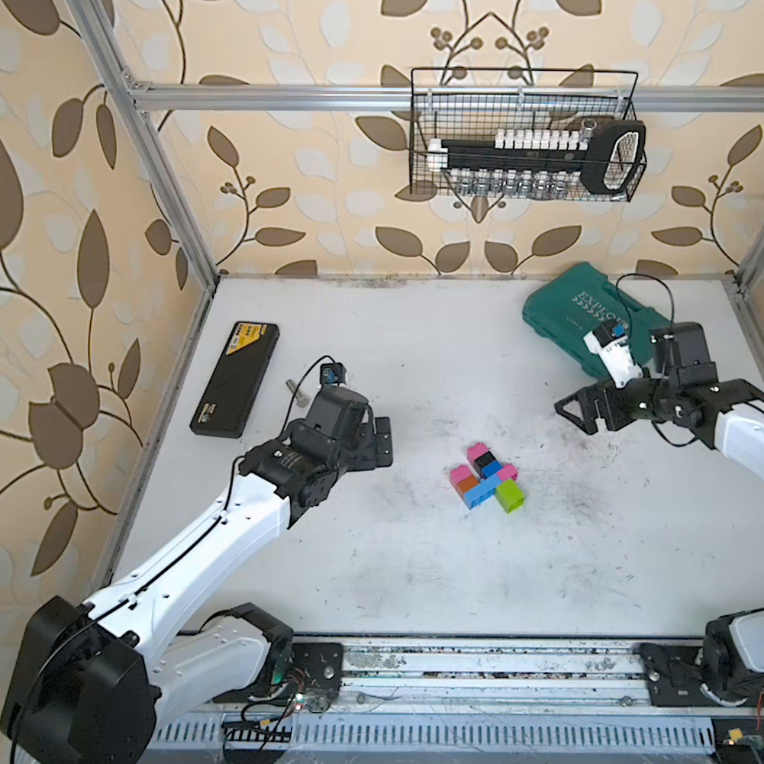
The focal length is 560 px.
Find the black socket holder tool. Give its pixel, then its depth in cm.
(607, 157), 84.9 cm
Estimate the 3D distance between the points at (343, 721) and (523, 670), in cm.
24.6
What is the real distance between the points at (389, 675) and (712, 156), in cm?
101.9
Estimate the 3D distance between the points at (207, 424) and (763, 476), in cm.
85.2
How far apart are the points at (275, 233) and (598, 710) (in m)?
1.001
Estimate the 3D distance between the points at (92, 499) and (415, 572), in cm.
51.8
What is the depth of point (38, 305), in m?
0.760
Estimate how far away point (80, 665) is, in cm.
45.5
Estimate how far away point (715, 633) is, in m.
0.687
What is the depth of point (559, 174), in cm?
87.4
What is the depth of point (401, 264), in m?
1.242
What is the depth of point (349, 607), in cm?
81.4
